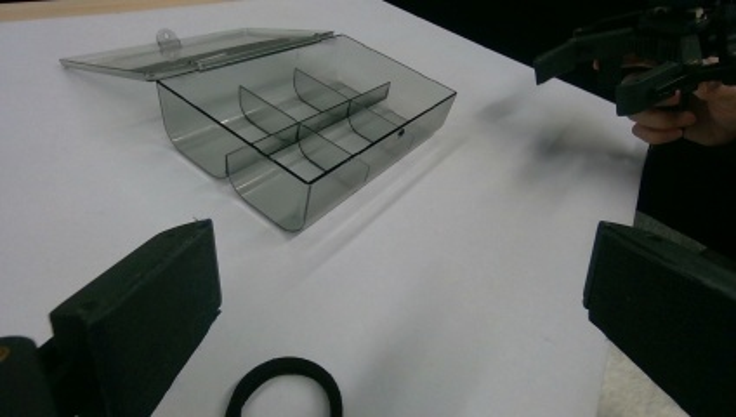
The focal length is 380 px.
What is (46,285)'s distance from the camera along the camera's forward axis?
0.556ft

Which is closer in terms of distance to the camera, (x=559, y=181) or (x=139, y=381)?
(x=139, y=381)

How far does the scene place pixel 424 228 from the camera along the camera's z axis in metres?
0.25

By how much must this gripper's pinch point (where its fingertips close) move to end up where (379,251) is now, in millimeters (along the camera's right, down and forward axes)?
(-3, 18, 117)

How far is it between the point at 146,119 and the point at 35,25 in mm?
165

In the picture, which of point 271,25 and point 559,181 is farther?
point 271,25

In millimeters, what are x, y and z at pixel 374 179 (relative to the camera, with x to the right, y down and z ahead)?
(4, -21, 277)

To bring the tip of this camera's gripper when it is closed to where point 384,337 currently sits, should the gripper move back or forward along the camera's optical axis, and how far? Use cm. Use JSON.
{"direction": "forward", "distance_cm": 7.7}

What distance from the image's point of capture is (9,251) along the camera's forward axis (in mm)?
177

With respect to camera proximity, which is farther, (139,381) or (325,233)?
(325,233)

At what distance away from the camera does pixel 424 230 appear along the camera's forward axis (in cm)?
25.2

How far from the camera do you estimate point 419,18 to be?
580 mm

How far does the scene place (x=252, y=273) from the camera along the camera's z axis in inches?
7.82

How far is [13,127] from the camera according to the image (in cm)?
23.2

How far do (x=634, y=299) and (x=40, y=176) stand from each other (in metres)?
0.28

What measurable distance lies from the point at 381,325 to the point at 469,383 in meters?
0.05

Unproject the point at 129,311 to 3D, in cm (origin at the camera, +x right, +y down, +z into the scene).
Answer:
(-3.7, 1.6, 5.9)

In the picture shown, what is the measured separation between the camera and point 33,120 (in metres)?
0.24

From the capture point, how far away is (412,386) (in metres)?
0.18

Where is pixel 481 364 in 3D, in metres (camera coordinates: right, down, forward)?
(0.058, 0.079, 0.192)

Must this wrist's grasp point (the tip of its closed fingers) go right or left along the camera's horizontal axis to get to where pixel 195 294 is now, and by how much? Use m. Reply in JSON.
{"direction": "left", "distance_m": 0.045}

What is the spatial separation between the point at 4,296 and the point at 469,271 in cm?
23.3

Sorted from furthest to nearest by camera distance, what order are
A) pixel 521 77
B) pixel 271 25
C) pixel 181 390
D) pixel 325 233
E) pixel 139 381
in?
pixel 521 77 → pixel 271 25 → pixel 325 233 → pixel 181 390 → pixel 139 381

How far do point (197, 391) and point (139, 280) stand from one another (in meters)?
0.12

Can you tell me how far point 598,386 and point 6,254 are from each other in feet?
0.98

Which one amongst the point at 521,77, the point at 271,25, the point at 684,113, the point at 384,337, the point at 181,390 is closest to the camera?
the point at 181,390

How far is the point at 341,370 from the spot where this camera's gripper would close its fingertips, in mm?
93
